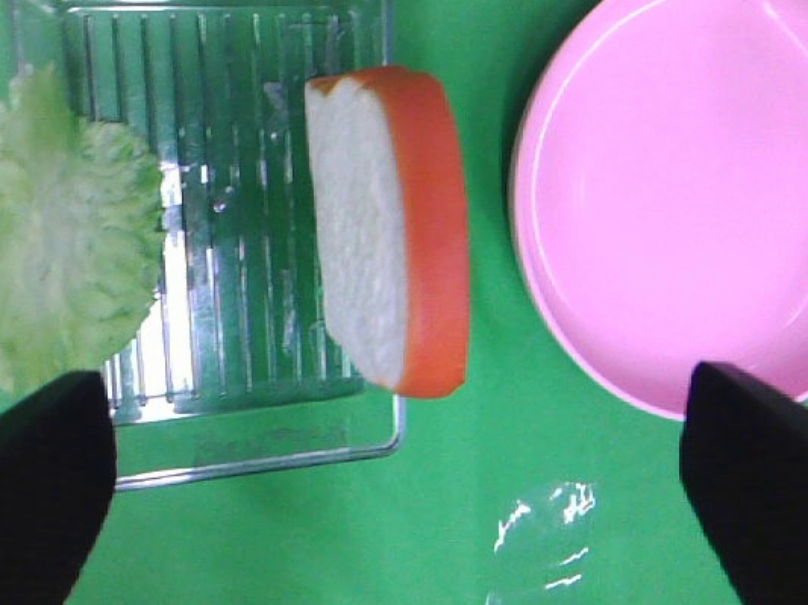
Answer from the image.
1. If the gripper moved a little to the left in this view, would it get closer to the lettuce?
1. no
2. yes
2
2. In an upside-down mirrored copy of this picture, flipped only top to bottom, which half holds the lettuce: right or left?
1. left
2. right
1
